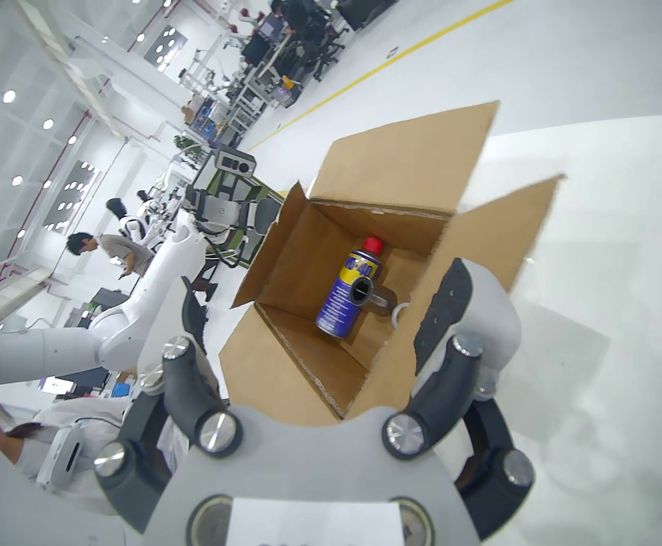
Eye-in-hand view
- i need the depth for the spot at x=74, y=181
- Approximately 5.3 metres.
- How much farther away does the spot at x=276, y=59 sit than the spot at x=73, y=364?
- About 3.6 metres further away.
- Pick the farther one: the spot at x=309, y=133 or the spot at x=197, y=247.
- The spot at x=309, y=133 is the farther one.
- Estimate the distance from the camera to the spot at x=91, y=127.
- 5.3 metres or so.
- Find the distance between the spot at x=314, y=225 and the camera.
- Estimated at 0.5 metres.
- Length of the straight line joining the spot at x=73, y=364 and the spot at x=91, y=127?
- 7.6 metres
